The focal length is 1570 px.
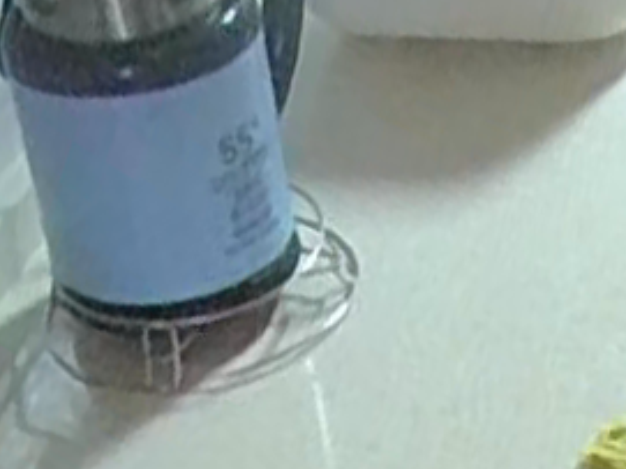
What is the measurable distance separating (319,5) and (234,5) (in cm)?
34.6

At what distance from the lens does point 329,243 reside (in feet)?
3.299

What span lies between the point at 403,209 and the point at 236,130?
0.564 ft

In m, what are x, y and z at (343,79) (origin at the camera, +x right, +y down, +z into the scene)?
(0.024, -0.123, 1.254)

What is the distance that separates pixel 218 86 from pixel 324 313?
169 mm

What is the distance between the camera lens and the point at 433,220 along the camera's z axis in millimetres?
1014

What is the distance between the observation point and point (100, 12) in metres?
0.857

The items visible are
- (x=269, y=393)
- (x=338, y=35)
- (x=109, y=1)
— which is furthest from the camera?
(x=338, y=35)

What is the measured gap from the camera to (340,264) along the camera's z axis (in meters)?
0.992

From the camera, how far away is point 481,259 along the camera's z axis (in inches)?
38.11

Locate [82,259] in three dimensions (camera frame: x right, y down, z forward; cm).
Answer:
(-13.4, 1.5, 93.4)

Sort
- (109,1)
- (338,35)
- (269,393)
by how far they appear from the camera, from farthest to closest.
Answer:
(338,35)
(269,393)
(109,1)

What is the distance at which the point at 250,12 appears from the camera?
3.034ft

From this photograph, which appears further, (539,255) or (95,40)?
(539,255)

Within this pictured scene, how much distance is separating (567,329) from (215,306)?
21.3 centimetres

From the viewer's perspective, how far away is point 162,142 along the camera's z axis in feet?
2.901

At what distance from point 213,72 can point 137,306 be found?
0.492 ft

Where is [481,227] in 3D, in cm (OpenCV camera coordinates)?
(10.7, -0.4, 98.8)

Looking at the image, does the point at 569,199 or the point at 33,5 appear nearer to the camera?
the point at 33,5

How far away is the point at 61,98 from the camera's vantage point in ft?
2.859

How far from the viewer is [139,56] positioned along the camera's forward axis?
2.834 ft

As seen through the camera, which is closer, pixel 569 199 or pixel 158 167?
pixel 158 167

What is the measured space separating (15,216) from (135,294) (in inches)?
6.09
